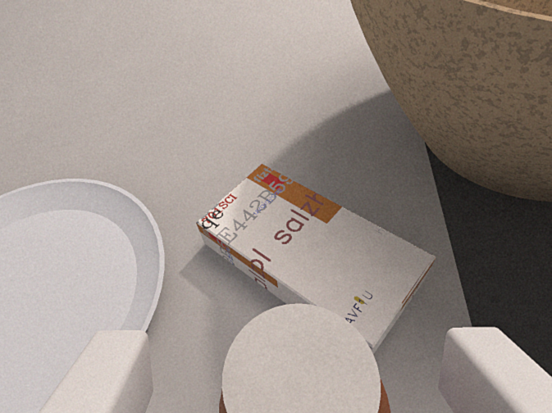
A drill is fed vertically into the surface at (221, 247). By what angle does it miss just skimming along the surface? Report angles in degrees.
about 0 deg

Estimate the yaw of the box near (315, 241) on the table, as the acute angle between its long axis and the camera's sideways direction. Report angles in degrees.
about 40 deg

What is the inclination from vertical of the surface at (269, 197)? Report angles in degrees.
about 90 deg

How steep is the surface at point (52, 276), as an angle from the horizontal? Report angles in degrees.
about 0 deg

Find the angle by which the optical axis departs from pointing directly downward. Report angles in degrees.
about 39 deg

